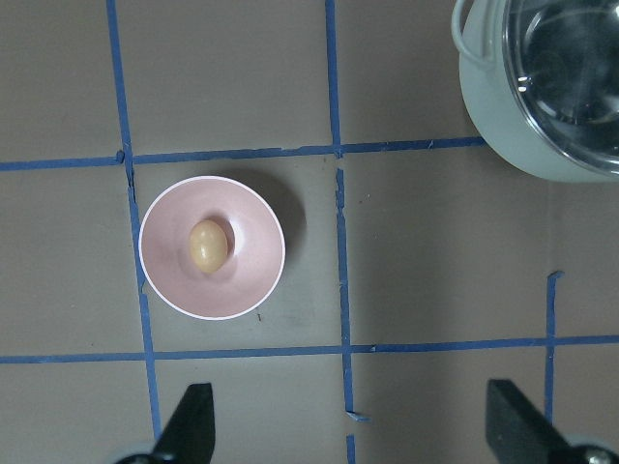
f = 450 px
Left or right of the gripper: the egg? left
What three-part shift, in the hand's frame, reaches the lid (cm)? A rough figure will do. 22 centimeters right, then 21 centimeters up, then 30 centimeters forward
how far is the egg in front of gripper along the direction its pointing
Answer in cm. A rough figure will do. ~32 centimeters
